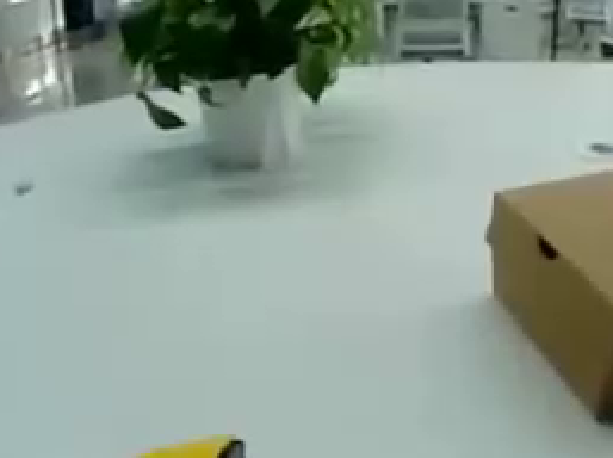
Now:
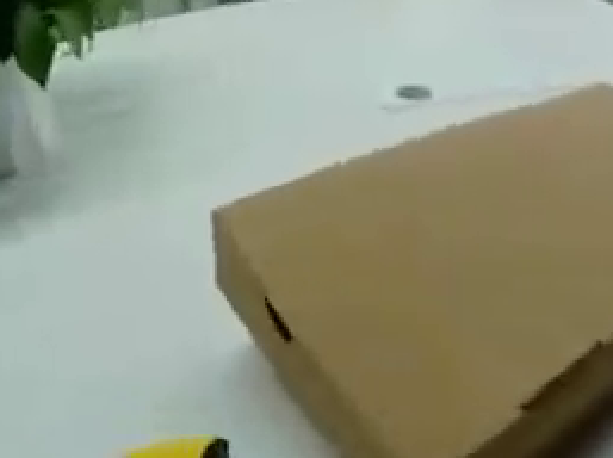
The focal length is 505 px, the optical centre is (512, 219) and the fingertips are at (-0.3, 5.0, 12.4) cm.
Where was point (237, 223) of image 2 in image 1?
[512, 200]
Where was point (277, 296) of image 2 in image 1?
[546, 235]
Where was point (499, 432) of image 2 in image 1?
out of view
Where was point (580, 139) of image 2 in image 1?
out of view
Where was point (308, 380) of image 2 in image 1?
[553, 289]
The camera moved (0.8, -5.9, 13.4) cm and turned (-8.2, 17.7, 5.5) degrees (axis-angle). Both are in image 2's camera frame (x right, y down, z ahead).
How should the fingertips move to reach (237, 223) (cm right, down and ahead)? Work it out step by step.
Same point in image 1: (512, 200)
Lens distortion: too large to triangulate
Estimated depth ≈ 18.8 cm
Right of the camera ≈ -11.4 cm
Down from the camera ≈ 0.1 cm
Offset = (right, down, depth) − fingertips = (-11.4, 0.1, 18.8) − (-0.3, 5.0, 12.4) = (-11.1, -4.9, 6.4) cm
Between the fingers? no
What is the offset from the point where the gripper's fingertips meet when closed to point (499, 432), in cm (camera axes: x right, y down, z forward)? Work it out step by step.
Same point in image 1: out of view, so can't triangulate
Estimated depth ≈ 13.5 cm
Right of the camera ≈ -0.4 cm
Down from the camera ≈ 6.1 cm
Offset = (right, down, depth) − fingertips = (-0.4, 6.1, 13.5) − (-0.3, 5.0, 12.4) = (-0.1, 1.1, 1.1) cm
Between the fingers? maybe
